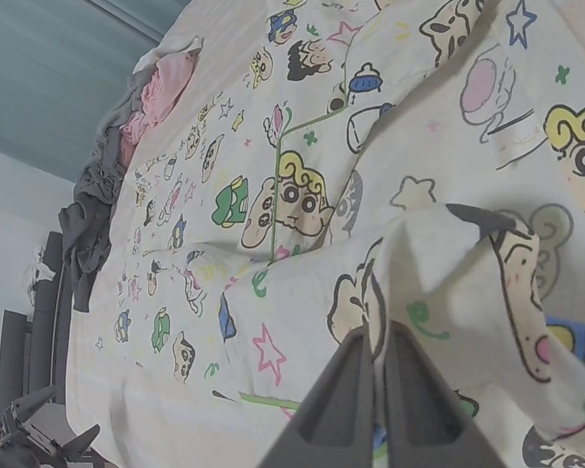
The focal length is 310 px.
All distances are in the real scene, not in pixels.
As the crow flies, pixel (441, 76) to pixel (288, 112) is 120 mm.
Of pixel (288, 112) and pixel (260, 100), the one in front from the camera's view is pixel (288, 112).
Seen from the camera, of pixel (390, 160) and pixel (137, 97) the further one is pixel (137, 97).
